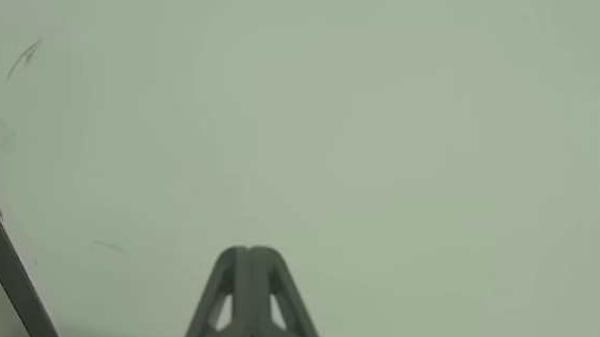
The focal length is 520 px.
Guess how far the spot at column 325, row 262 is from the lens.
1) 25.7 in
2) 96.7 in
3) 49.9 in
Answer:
1)
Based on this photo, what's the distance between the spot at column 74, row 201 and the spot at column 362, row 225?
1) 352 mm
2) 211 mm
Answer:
1)
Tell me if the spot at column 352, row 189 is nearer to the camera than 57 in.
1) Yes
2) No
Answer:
1)
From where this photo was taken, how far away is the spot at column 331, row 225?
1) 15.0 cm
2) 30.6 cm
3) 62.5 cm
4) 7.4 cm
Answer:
3)
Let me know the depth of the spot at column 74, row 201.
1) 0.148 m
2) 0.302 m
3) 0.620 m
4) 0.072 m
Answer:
3)
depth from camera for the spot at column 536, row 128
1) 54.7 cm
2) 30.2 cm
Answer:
1)
